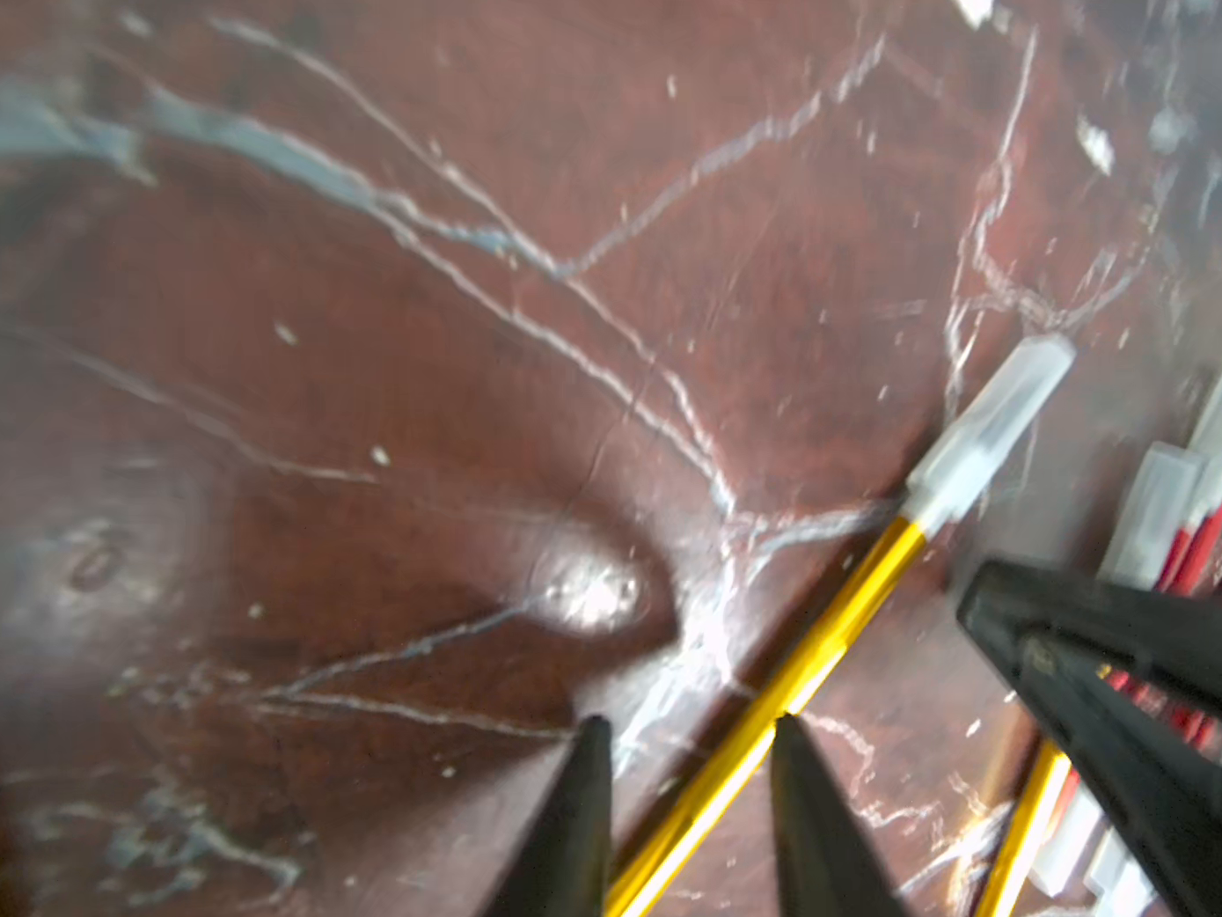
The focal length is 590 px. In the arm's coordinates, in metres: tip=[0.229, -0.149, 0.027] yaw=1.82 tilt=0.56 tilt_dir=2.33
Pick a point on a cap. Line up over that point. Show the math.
Cap: pixel (993, 428)
Spot straight below the gripper: (653, 688)
Offset right in the image ≈ 0.078 m
Offset up in the image ≈ 0.037 m
Image right, in the arm's axes = (cos(yaw), sin(yaw)) = (cos(1.82), sin(1.82)) = (-0.247, 0.969)
Image up, in the arm's axes = (-sin(yaw), cos(yaw)) = (-0.969, -0.247)
Move = offset right · image right + offset up · image up = 0.078 · (-0.247, 0.969) + 0.037 · (-0.969, -0.247) = (-0.055, 0.066) m
New position = tip + move = (0.229, -0.149) + (-0.055, 0.066) = (0.174, -0.083) m
Length of the move = √((-0.055)² + 0.066²) = 0.086 m
Lined up before the move (within 0.02 m)? 0.086 ≥ 0.02, so no
